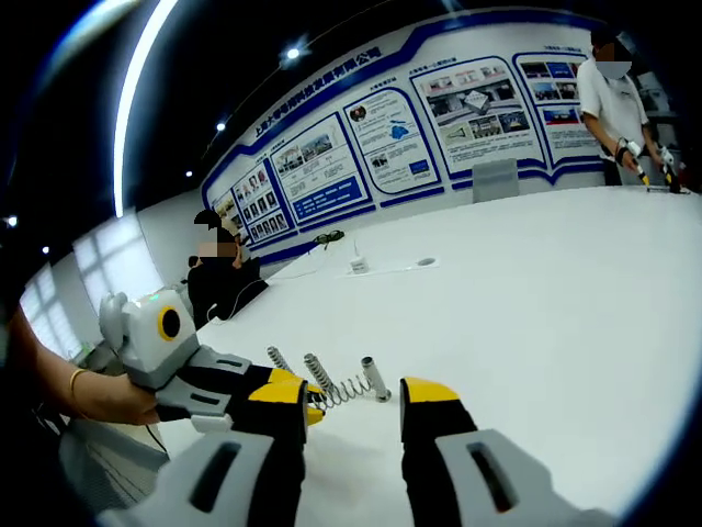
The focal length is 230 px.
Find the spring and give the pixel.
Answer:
(342, 387)

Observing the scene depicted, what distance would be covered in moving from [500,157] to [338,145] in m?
1.646

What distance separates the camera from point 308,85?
195.6 cm

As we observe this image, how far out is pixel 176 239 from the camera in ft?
11.711

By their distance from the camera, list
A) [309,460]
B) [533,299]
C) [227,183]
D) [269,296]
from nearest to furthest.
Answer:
[309,460] < [533,299] < [269,296] < [227,183]

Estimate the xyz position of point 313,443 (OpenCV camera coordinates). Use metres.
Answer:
(-0.043, 0.175, 0.186)

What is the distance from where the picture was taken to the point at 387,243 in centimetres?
78.4

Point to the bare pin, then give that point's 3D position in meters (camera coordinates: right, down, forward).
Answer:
(377, 380), at (0.022, 0.106, 0.207)

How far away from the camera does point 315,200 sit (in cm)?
272.9

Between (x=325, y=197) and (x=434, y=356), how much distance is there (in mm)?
2620

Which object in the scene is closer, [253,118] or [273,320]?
[273,320]

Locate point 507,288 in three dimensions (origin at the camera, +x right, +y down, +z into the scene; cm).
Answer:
(23.5, 2.6, 30.0)

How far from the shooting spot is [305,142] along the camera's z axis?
236.3 centimetres

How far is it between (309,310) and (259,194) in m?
3.204

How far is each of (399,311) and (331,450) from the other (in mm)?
243

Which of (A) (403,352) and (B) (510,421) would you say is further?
(A) (403,352)

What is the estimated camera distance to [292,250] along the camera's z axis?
3.385m

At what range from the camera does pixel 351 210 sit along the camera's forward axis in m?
2.568

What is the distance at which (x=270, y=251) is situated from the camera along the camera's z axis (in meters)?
3.647
